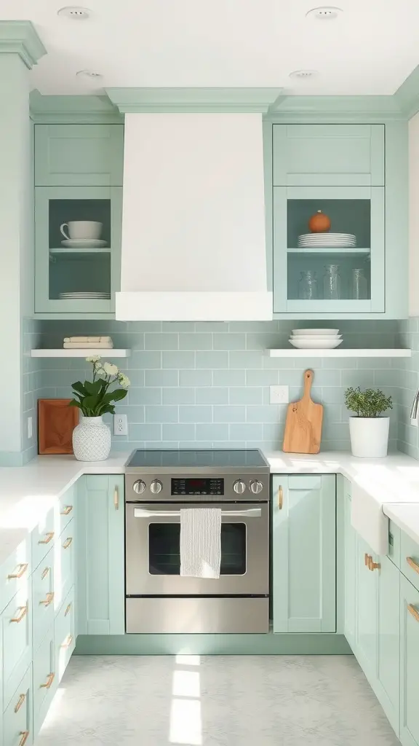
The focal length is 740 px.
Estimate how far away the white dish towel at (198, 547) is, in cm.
349.8
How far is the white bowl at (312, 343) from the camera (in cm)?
388.7
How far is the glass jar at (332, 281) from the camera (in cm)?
380.9
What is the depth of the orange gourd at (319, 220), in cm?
380.3
